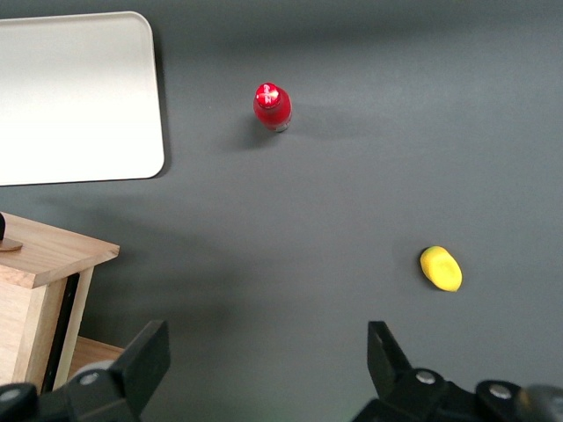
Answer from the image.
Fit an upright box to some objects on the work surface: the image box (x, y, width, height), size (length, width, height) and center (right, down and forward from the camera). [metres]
- red bottle: [253, 83, 39, 49], [0.048, 0.041, 0.167], [-0.010, -0.142, 0.493] m
- yellow lemon: [420, 246, 42, 46], [0.075, 0.052, 0.043], [0.272, 0.097, 0.577] m

